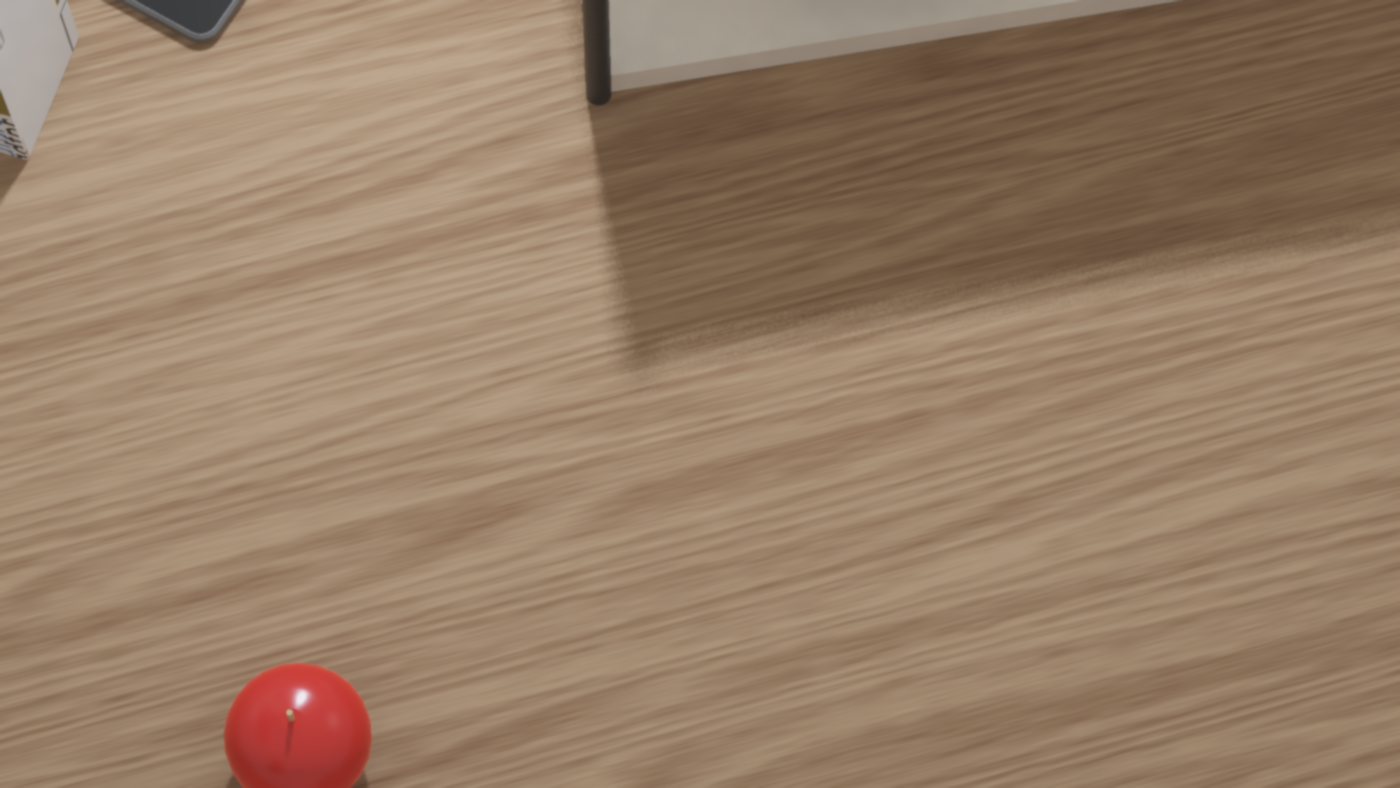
- camera range to the spot at 722,8: 1.8 metres
- the spot at 349,627 distance to camera: 1.7 metres
- depth at the spot at 745,395: 1.7 metres
- camera range to the spot at 919,22: 1.8 metres
- range to the spot at 344,771: 1.6 metres
- the spot at 919,22 / the spot at 745,395 distance: 0.2 metres
- the spot at 553,89 distance to camera: 1.8 metres
- the spot at 265,677 depth: 1.6 metres
